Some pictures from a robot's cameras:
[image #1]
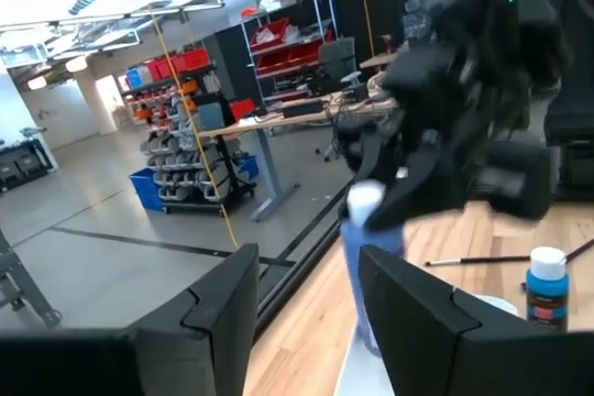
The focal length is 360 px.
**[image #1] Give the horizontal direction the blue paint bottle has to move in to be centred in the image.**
left

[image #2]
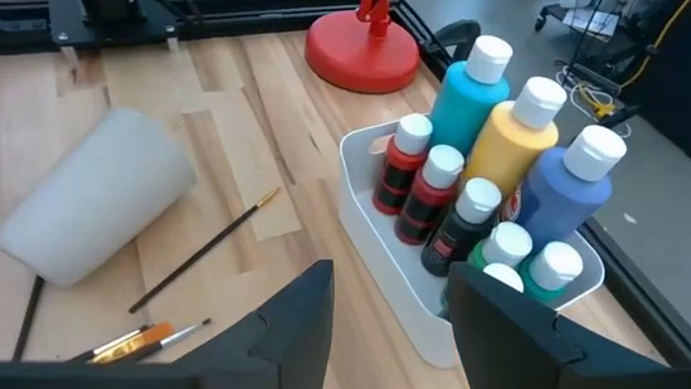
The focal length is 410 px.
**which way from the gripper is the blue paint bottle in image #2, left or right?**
right

